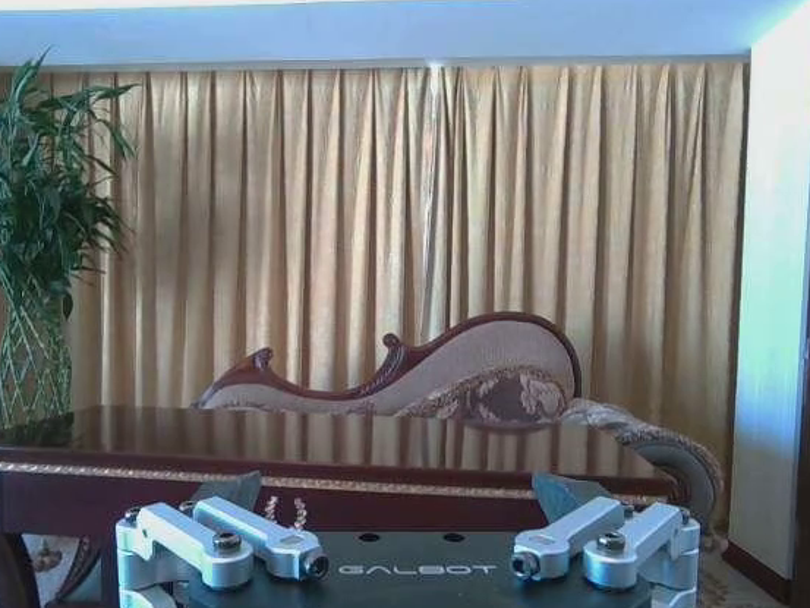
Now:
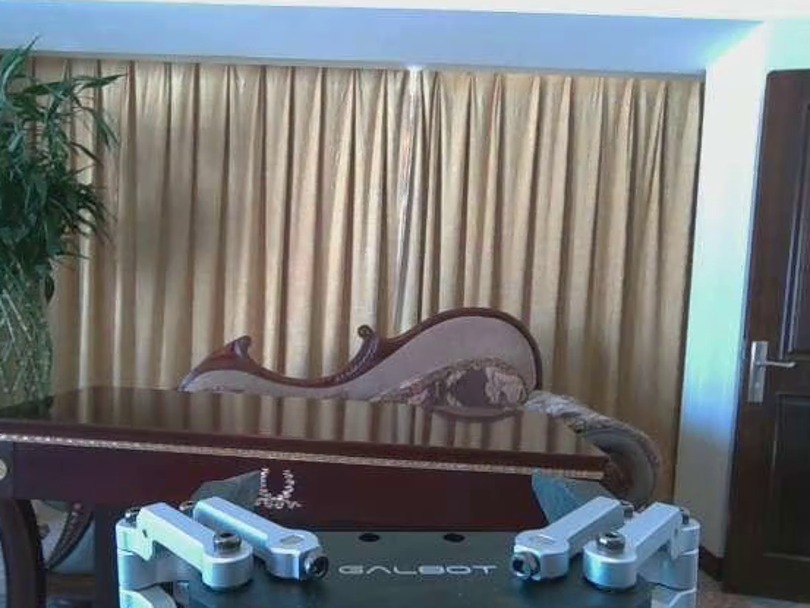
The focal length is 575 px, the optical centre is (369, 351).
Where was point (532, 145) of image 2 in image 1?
[562, 140]
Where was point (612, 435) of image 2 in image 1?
[665, 447]
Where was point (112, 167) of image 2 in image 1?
[129, 180]
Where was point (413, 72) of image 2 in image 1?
[435, 69]
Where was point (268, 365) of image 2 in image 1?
[291, 378]
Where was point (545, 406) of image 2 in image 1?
[587, 416]
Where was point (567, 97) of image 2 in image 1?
[598, 87]
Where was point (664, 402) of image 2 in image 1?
[714, 407]
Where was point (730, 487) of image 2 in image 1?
[797, 501]
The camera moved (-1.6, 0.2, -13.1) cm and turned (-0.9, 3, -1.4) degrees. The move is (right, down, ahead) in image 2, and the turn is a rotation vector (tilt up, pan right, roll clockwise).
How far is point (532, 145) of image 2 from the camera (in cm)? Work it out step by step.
Same point in image 1: (562, 140)
Lens distortion: small
Corrected for the turn = (562, 140) rotated by (0.9, -3, 1.4) degrees = (535, 138)
Disparity in y = 138 − 145 = -7 px, too small to triangulate
Estimated depth ≈ 312.9 cm
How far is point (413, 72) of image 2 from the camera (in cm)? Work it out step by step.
Same point in image 1: (435, 69)
Lens distortion: small
Corrected for the turn = (435, 69) rotated by (0.9, -3, 1.4) degrees = (412, 60)
Disparity in y = 60 − 72 = -12 px
Pixels from centre = 60 − 351 = -291 px
Depth = (focal length × move down − pixels from centre × move ahead) ÷ disparity = (575 × 0.2 − (-291) × (-13.1)) ÷ (-12) = (115 − 3812.1) ÷ (-12) = -3697.1 ÷ (-12) = 308.1 cm
